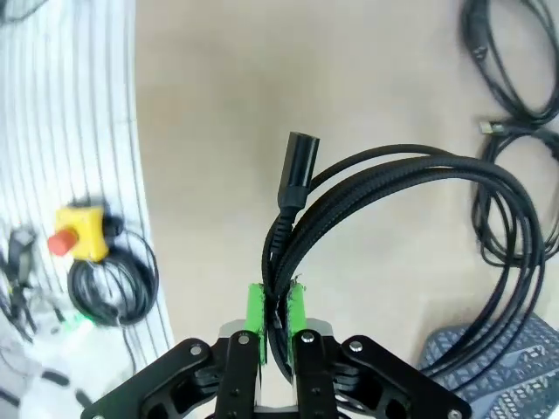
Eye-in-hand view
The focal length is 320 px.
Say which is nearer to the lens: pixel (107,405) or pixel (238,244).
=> pixel (107,405)
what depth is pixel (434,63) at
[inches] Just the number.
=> 9.5
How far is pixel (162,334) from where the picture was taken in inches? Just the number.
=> 19.7
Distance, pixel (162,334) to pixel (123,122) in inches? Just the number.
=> 14.0
